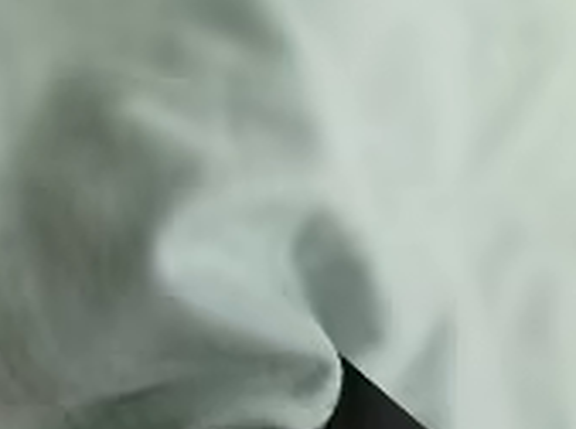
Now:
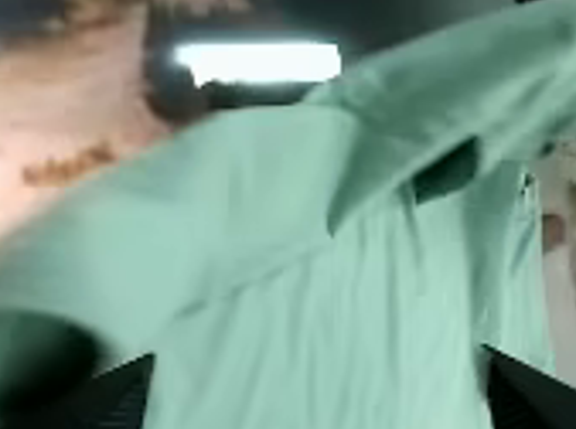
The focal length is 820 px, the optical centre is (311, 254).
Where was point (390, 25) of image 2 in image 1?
out of view
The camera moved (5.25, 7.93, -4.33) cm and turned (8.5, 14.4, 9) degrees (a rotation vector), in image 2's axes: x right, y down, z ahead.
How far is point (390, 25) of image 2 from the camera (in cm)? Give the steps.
Match in image 1: out of view, so can't triangulate
Depth ≈ 55.0 cm
